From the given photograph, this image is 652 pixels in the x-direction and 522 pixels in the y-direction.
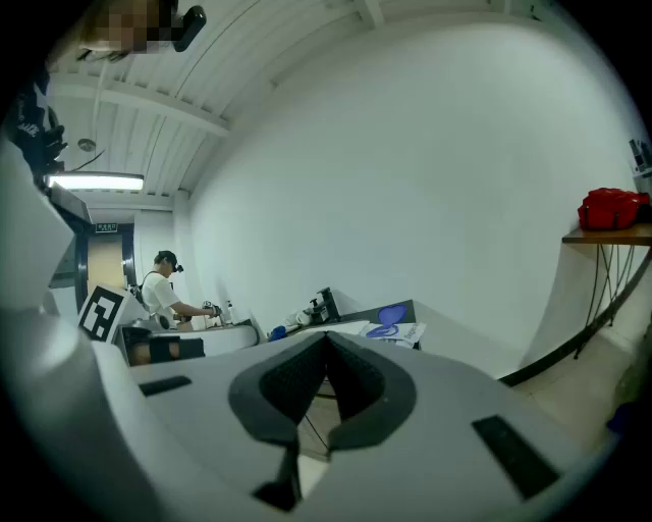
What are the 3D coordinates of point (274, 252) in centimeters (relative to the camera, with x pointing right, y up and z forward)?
(-35.5, 4.4, 100.7)

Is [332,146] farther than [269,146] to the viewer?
No

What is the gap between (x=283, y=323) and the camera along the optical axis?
0.908 metres

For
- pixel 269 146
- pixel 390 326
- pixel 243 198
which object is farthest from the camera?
pixel 243 198

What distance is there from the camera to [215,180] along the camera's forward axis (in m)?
1.387

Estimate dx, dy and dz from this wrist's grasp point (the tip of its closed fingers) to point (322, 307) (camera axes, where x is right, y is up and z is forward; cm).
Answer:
(-1.8, -20.5, 68.9)

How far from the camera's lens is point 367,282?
0.742 meters

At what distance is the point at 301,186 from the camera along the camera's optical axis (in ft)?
2.881

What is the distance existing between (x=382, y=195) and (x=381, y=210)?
75mm

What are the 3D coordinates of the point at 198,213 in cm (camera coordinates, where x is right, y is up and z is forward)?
(-169.5, 59.5, 163.2)

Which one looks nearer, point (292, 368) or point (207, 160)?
point (292, 368)

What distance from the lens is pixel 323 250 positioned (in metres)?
0.838

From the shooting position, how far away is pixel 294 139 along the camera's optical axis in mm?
882

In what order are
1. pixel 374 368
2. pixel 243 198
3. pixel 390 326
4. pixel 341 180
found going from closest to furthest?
pixel 374 368 → pixel 390 326 → pixel 341 180 → pixel 243 198

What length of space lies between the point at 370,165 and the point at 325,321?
0.844 m

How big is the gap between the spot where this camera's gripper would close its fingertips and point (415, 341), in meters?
0.348

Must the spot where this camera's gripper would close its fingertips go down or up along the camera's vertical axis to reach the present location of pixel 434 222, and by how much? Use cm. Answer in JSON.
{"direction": "up", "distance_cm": 21.0}

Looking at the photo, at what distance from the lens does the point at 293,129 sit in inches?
34.76

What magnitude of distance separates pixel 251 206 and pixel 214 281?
40.12 inches

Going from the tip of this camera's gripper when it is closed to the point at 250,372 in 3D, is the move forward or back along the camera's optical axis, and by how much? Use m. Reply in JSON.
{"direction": "back", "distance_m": 0.052}

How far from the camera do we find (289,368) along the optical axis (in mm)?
69

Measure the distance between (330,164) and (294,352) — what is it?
0.915 metres

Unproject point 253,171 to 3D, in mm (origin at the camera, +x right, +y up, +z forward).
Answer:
(-598, 705, 1079)

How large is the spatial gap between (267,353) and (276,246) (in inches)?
38.59

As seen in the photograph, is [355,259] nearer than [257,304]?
Yes

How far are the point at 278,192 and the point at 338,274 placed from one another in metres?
0.676

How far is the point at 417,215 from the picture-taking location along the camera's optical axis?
61.4cm
